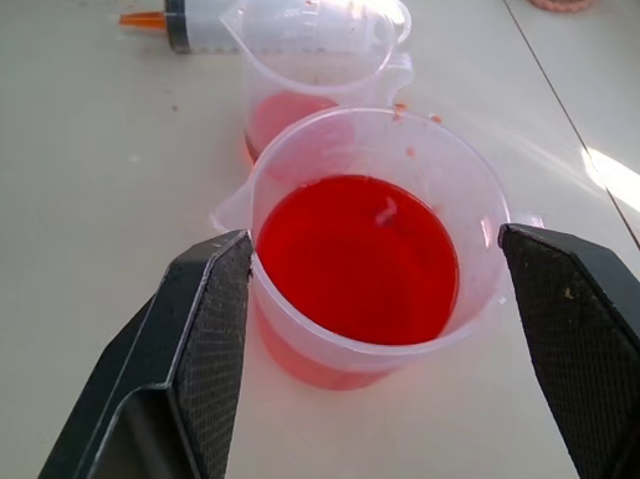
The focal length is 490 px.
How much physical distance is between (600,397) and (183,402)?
0.184 feet

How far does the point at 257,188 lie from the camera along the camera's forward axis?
0.564 feet

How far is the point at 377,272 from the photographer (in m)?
0.223

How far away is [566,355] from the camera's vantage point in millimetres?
76

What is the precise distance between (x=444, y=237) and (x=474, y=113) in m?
0.153

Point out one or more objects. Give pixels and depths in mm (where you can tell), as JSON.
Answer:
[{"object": "syringe", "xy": [184, 21], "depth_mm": 286}, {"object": "smaller cup", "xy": [315, 53]}, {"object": "larger beaker", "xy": [372, 241]}]

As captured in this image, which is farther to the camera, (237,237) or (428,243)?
(428,243)

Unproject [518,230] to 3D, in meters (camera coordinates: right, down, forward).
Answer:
(0.040, -0.002, 0.098)

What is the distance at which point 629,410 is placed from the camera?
62 millimetres

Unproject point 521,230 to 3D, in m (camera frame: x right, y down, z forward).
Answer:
(0.040, -0.002, 0.097)

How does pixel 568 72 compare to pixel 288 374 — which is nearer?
pixel 288 374

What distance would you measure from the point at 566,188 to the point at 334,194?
0.183 metres

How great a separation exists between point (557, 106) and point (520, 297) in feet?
0.981

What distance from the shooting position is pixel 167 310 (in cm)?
6.8

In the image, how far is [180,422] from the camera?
61 millimetres

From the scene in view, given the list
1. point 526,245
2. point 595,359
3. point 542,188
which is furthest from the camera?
point 542,188

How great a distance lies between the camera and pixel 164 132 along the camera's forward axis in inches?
11.22

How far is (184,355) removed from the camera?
62mm
